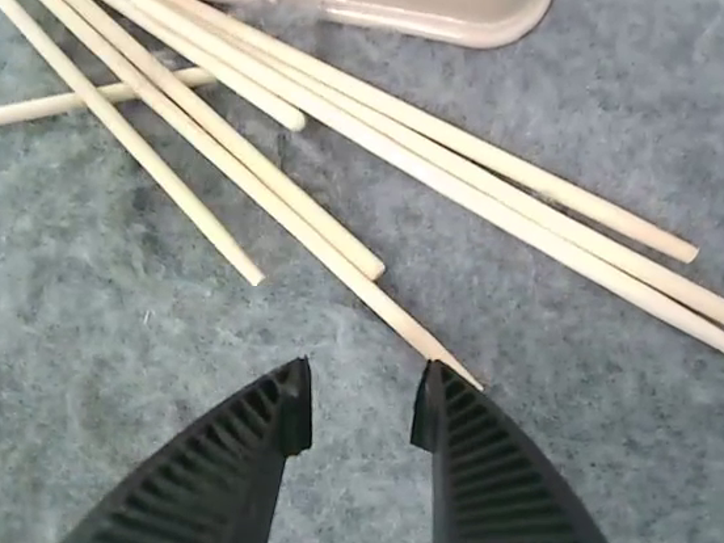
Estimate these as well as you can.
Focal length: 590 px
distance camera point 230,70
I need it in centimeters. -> 17.4 cm
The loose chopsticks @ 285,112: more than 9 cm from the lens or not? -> Yes
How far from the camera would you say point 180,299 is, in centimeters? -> 16.8 cm
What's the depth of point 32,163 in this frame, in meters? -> 0.183 m
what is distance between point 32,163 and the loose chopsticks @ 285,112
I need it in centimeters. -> 8.2 cm
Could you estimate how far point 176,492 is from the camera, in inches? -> 3.5 in
